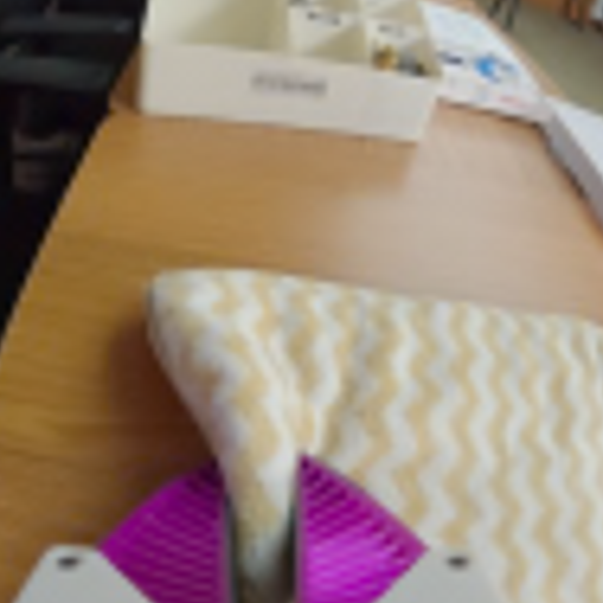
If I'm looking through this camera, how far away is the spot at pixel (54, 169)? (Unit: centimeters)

112.7

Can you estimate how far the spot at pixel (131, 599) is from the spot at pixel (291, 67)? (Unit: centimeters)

33.8

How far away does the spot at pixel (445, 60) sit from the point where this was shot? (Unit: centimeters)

48.6

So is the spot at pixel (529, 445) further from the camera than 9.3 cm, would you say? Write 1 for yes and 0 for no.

1

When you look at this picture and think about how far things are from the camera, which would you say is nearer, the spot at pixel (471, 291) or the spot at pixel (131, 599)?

spot at pixel (131, 599)

